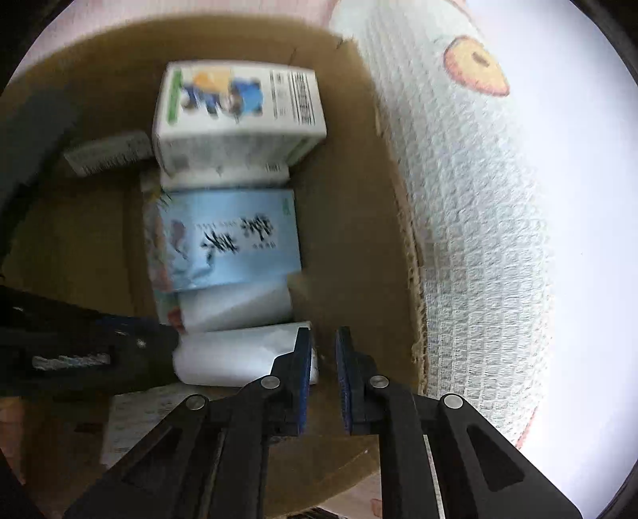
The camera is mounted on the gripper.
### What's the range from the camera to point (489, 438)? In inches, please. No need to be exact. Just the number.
2

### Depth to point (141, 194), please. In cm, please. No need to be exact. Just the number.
19

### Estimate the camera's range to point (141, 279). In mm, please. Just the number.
189

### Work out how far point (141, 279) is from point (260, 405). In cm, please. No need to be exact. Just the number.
20

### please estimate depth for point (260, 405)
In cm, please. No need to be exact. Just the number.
6

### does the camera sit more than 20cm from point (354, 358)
nope

